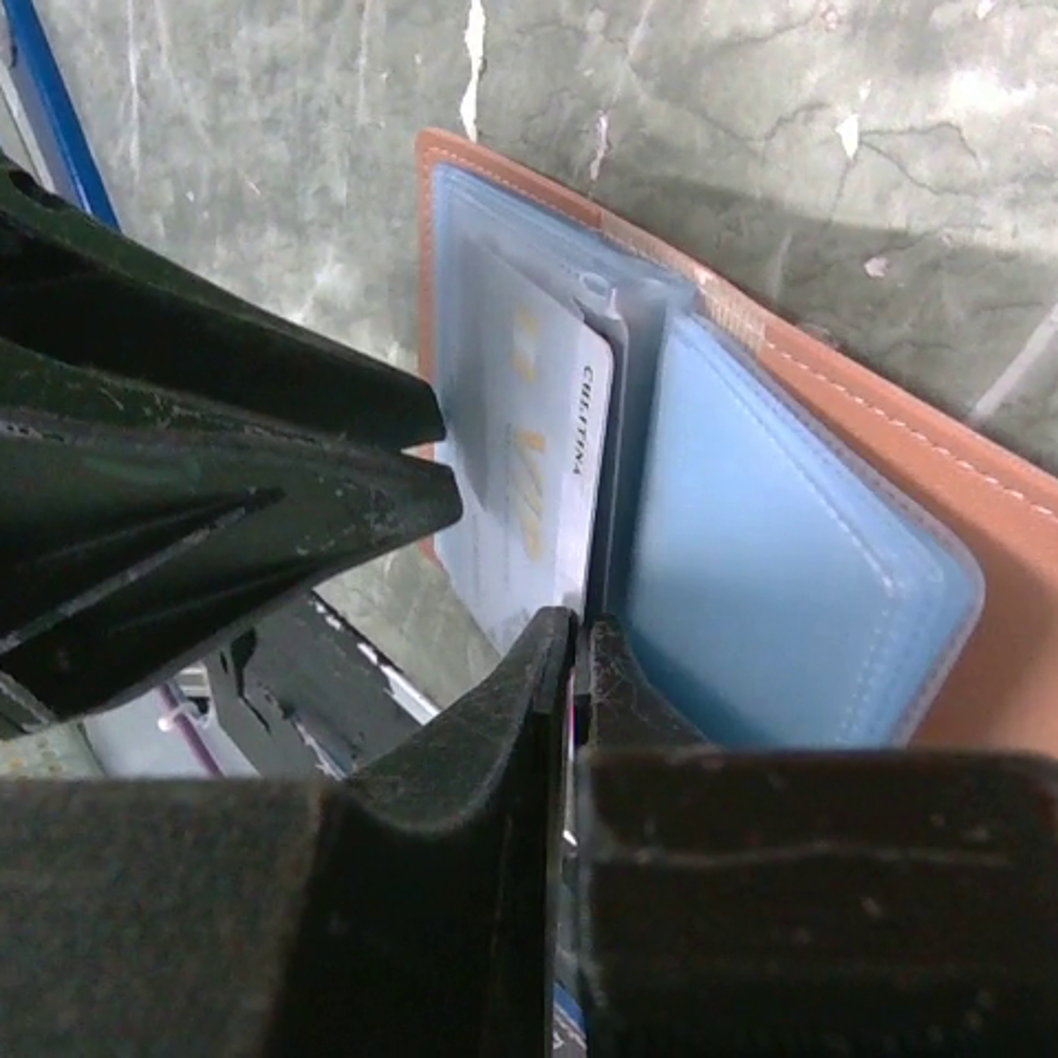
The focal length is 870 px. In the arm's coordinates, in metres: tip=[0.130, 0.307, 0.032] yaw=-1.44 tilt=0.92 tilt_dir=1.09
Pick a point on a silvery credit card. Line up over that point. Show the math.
Silvery credit card: pixel (525, 395)
Going straight down, the gripper lands at: (616, 611)
Error right in the picture ≈ -0.024 m
Error up in the picture ≈ 0.034 m
Picture right, in the arm's axes = (cos(yaw), sin(yaw)) = (cos(-1.44), sin(-1.44)) = (0.130, -0.991)
Picture up, in the arm's axes = (-sin(yaw), cos(yaw)) = (0.991, 0.130)
Move = error right * picture right + error up * picture up = -0.024 * (0.130, -0.991) + 0.034 * (0.991, 0.130) = (0.031, 0.028) m
Target = tip + move = (0.130, 0.307) + (0.031, 0.028) = (0.161, 0.335) m
Distance to move = sqrt(0.031^2 + 0.028^2) = 0.042 m
Already lined up (within 0.02 m)? 0.042 >= 0.02, so no
